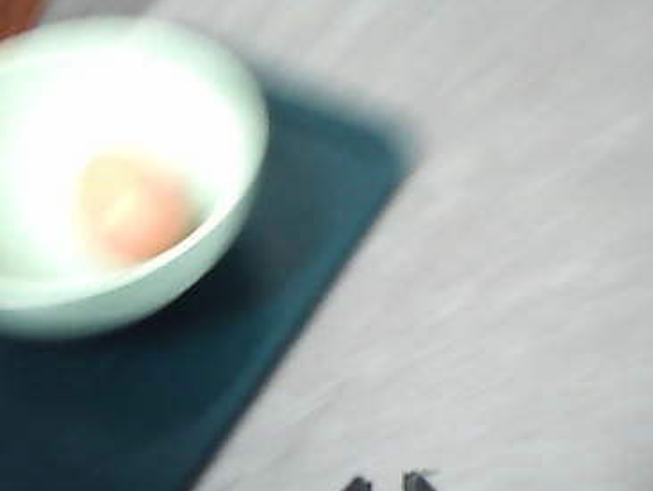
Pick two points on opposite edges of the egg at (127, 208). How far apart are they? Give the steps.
True size ≈ 4.3 cm
Opposite edges: (79, 208), (193, 208)
Size in the image = 193 - 79 = 114 px
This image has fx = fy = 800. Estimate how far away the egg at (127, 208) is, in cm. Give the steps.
Distance from the camera = focal length × true size / size in the image = 800 × 4.3 / 114 = 30.2 cm
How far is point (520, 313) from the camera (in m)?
0.344
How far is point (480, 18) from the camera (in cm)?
46.0
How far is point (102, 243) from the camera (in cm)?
31.3
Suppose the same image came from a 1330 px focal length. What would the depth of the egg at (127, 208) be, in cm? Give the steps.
Distance from the camera = focal length × true size / size in the image = 1330 × 4.3 / 114 = 50.2 cm
